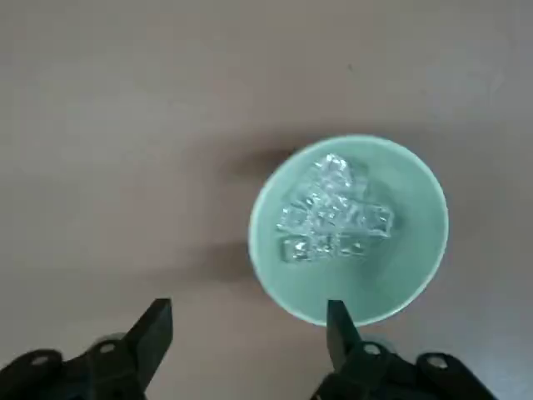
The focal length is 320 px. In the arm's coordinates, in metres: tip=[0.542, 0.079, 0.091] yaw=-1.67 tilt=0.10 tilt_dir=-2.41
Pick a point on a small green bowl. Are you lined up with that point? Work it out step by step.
Small green bowl: at (376, 287)
Where the gripper would land: (250, 247)
Error right in the picture ≈ 0.089 m
Error up in the picture ≈ -0.021 m
Picture right, in the arm's axes = (cos(yaw), sin(yaw)) = (cos(-1.67), sin(-1.67)) = (-0.099, -0.995)
Picture up, in the arm's axes = (-sin(yaw), cos(yaw)) = (0.995, -0.099)
Move = error right * picture right + error up * picture up = 0.089 * (-0.099, -0.995) + (-0.021) * (0.995, -0.099) = (-0.030, -0.086) m
Goal = tip + move = (0.542, 0.079) + (-0.030, -0.086) = (0.512, -0.007) m
Distance to move = sqrt((-0.030)^2 + (-0.086)^2) = 0.091 m
Lined up (within 0.02 m)? 0.091 >= 0.02, so no
